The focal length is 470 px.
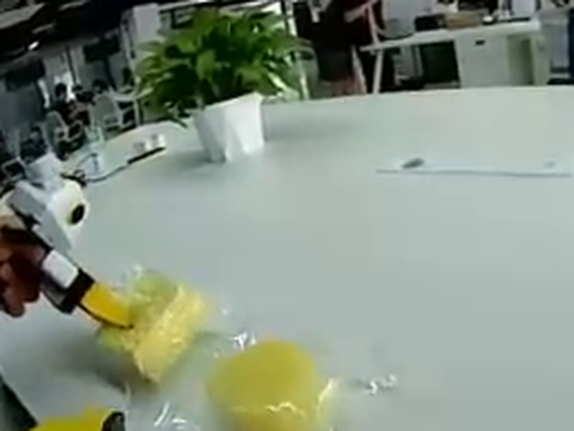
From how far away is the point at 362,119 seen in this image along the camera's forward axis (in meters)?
1.111

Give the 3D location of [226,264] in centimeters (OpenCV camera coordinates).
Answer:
(-7.2, 5.7, 55.1)

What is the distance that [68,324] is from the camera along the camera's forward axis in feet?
1.661

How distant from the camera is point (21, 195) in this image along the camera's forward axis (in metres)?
0.415

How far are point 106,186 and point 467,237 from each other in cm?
95.3

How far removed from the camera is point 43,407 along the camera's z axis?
370mm

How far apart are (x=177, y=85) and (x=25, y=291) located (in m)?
0.624

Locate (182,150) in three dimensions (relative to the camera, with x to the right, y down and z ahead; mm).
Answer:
(-303, -179, 1312)

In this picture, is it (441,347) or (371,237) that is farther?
(371,237)

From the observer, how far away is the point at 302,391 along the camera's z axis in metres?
0.273

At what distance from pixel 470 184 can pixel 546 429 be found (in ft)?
1.353

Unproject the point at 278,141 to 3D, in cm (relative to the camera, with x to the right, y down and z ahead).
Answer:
(-2.4, -17.2, 110.7)

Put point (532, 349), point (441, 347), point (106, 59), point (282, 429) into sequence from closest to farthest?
1. point (282, 429)
2. point (532, 349)
3. point (441, 347)
4. point (106, 59)

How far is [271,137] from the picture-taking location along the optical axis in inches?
45.99

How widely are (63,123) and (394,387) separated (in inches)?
263.38

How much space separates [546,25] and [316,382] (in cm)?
315.8

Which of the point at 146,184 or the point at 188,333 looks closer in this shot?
the point at 188,333

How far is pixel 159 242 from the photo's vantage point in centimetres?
67.8

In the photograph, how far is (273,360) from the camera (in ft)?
0.982

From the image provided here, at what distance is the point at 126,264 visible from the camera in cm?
62.9

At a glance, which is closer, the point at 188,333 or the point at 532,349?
the point at 532,349

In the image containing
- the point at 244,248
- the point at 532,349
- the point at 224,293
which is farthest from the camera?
the point at 244,248

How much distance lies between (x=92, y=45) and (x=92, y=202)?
19.751ft
